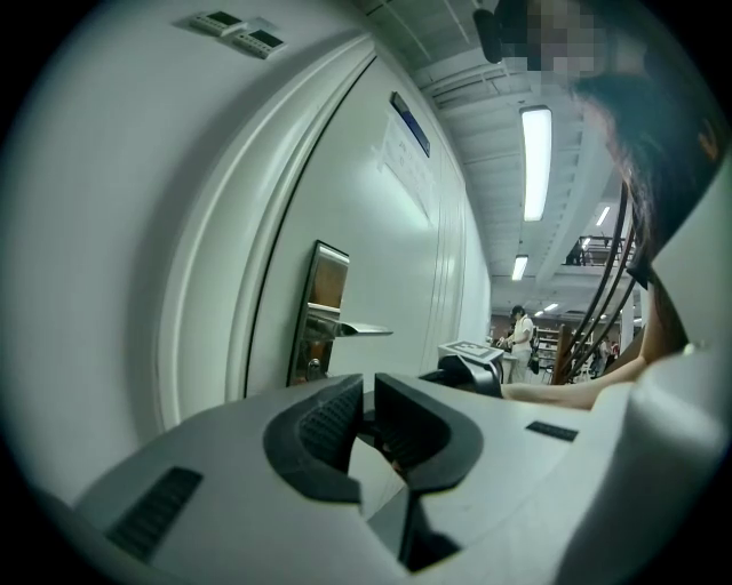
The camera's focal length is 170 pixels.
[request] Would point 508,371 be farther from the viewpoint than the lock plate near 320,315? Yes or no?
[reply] Yes.
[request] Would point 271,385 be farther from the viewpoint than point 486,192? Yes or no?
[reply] No.
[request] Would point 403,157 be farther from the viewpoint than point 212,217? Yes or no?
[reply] Yes.
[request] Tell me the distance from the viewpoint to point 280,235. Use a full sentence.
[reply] The distance between the lens and point 280,235 is 21.5cm.
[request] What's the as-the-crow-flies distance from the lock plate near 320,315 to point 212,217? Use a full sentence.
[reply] From the lock plate near 320,315 to point 212,217 it is 18.9cm.
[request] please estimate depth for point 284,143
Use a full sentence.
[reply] The estimated depth of point 284,143 from the camera is 18.7cm.
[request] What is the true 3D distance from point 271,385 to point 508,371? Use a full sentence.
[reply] In the real scene, point 271,385 and point 508,371 are separated by 325.3cm, point to point.
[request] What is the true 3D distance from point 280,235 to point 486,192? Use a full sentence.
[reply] A string stretched from point 280,235 to point 486,192 would measure 224.5cm.
